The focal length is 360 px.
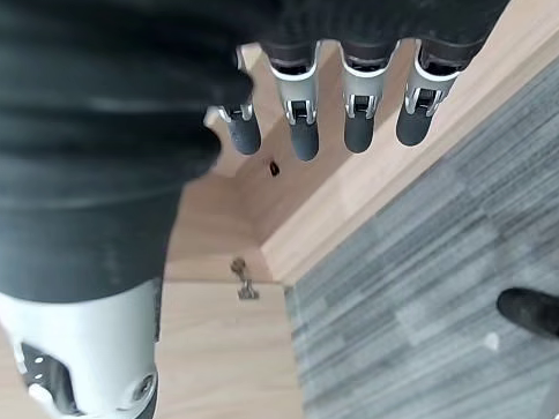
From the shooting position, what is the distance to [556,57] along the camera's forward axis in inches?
23.73

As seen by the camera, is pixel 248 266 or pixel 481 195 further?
pixel 248 266

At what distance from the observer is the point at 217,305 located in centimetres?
72.7

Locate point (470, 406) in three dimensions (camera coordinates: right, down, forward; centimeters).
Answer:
(32.9, 34.0, 59.7)

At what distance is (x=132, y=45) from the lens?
0.04 m

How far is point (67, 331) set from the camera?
48 mm

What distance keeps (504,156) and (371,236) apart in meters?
0.29

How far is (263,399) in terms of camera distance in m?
0.71

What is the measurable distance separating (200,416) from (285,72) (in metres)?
0.64

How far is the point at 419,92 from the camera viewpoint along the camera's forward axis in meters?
0.14

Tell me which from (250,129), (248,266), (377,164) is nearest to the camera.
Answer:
(250,129)

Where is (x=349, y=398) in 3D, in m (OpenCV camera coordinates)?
(0.149, 0.406, 0.753)

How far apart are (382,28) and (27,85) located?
64 mm

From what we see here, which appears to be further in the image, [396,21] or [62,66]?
[396,21]

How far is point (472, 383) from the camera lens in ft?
1.97

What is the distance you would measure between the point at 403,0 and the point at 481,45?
0.166ft

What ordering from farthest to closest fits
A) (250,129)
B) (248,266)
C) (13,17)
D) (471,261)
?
(248,266) > (471,261) > (250,129) > (13,17)

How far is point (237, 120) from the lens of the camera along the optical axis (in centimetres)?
14.3

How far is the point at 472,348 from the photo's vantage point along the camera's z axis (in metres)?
0.61

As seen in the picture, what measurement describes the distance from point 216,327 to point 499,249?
0.54 m

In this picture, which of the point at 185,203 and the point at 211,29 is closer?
the point at 211,29

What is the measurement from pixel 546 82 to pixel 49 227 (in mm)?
767

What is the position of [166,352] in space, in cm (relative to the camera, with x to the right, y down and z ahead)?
(-19.3, 24.6, 61.7)
